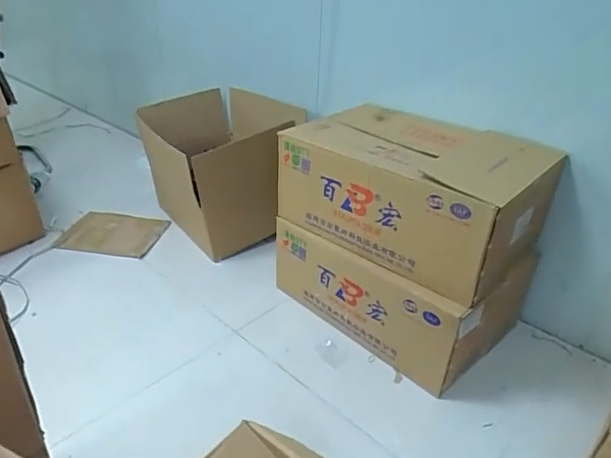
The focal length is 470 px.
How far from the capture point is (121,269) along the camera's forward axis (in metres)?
1.813

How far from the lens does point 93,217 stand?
208.9cm

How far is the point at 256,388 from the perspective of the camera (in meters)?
1.438

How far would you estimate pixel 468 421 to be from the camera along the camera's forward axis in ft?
4.094

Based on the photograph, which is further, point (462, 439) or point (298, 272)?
point (298, 272)

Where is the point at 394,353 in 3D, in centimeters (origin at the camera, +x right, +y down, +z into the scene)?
(25.1, 35.2, 135.4)

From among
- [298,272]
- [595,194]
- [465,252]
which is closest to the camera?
[465,252]

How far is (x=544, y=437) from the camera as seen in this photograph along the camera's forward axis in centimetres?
119.9

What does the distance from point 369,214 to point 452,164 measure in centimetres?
24.6

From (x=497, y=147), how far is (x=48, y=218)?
6.454ft

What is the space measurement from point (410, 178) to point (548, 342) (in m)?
0.730

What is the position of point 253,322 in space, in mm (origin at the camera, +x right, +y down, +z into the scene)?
(-168, 303, 1523)

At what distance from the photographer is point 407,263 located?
4.137ft

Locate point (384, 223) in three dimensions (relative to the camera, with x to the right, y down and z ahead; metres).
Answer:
(0.210, -0.014, 1.283)

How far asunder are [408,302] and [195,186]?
91.5cm

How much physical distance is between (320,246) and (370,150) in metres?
0.328

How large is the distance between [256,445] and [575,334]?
1.061m

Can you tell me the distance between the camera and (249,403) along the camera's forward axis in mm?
1446

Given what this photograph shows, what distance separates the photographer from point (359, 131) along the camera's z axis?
1.505 m

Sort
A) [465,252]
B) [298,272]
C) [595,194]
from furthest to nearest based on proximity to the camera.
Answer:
[298,272]
[595,194]
[465,252]

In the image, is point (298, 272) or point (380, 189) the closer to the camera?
point (380, 189)

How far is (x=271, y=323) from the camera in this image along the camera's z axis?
1.505 meters

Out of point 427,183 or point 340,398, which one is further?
point 340,398
